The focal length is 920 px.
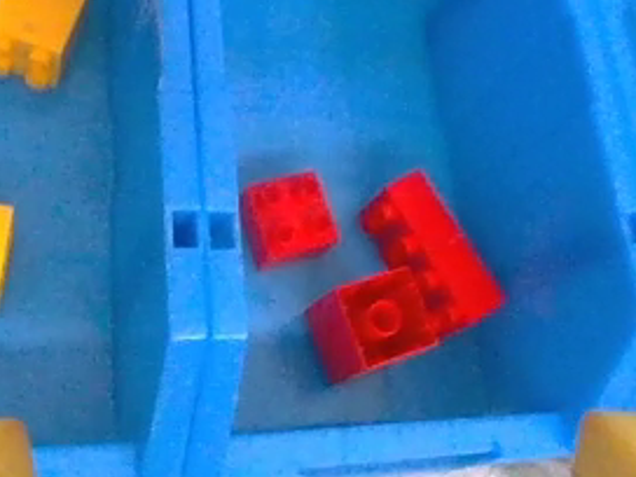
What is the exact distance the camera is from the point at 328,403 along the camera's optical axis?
14.77 inches

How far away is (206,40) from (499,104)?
14.5 cm

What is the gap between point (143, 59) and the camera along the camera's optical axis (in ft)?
1.000

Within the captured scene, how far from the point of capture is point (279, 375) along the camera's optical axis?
372 millimetres

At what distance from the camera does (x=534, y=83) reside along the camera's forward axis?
1.162ft

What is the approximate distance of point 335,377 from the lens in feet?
1.192

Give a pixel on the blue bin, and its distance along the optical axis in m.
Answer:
(178, 29), 0.279 m

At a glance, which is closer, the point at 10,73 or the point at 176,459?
the point at 176,459

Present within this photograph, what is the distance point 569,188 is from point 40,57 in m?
0.206

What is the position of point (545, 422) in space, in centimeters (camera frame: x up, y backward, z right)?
(-6.5, -34.2, 8.2)

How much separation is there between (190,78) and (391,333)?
0.129 metres

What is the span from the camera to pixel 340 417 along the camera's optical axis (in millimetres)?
375

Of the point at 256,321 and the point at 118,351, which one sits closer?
the point at 118,351

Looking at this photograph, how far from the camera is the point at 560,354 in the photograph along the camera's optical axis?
344 mm

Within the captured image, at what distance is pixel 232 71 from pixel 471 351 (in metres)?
0.159

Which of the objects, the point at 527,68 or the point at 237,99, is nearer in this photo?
the point at 527,68

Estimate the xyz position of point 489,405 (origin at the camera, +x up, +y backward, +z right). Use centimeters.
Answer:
(-6.8, -39.2, 7.1)

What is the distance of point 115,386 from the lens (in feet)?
1.128
